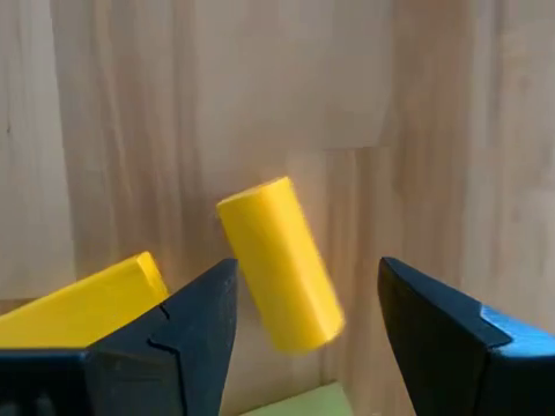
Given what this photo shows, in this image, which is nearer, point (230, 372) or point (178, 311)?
point (178, 311)

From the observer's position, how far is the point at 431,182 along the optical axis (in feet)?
0.53

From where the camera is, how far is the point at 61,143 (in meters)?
0.15

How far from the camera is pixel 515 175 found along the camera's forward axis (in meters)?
0.16

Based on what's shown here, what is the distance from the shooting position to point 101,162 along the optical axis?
0.491 ft

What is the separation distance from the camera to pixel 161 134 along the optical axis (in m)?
0.15

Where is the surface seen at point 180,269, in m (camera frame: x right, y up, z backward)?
(-0.040, -0.026, -0.157)

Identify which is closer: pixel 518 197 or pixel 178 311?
pixel 178 311

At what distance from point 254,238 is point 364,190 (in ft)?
0.19

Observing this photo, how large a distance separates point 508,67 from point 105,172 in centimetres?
17.4

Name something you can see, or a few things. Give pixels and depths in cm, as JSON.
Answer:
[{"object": "yellow cylinder", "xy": [281, 281], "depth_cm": 12.6}, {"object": "yellow bar", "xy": [68, 305], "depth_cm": 14.4}]

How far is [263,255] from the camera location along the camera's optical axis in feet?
0.41

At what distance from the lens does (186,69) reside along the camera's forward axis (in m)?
0.15

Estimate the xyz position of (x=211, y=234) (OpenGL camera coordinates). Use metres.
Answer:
(-0.028, -0.011, -0.156)

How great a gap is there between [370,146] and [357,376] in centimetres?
10.2

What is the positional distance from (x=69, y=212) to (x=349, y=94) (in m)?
0.12

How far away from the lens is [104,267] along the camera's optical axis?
0.15 metres
